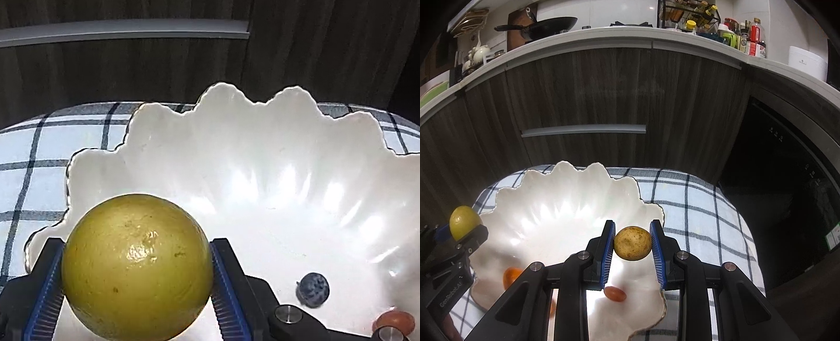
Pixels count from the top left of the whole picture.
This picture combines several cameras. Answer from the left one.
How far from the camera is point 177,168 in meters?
0.251

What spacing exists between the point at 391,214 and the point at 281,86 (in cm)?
56.7

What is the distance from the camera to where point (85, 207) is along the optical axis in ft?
0.637

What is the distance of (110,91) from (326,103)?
45.8 cm

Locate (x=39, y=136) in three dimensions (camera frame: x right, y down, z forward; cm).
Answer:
(-15.1, -3.0, 29.2)

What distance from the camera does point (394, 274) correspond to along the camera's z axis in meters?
0.236

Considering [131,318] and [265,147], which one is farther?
[265,147]

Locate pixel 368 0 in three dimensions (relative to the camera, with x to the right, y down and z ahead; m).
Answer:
(0.354, -0.345, 0.648)

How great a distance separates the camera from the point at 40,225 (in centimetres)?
23.1

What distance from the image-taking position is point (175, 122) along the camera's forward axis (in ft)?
0.812

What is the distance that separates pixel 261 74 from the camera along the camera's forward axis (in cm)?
74.1

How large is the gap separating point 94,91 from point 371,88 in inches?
26.36

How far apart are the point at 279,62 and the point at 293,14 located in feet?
0.366

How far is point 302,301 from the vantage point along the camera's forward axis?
0.715 feet

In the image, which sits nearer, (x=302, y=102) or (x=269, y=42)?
(x=302, y=102)

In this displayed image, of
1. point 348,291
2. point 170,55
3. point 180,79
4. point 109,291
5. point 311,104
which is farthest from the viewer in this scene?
point 180,79

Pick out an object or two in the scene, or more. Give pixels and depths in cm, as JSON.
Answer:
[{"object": "white scalloped bowl", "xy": [316, 167], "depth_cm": 27.7}, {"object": "yellow-green citrus", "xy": [136, 269], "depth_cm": 8.6}]

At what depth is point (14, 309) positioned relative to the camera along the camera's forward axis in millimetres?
70
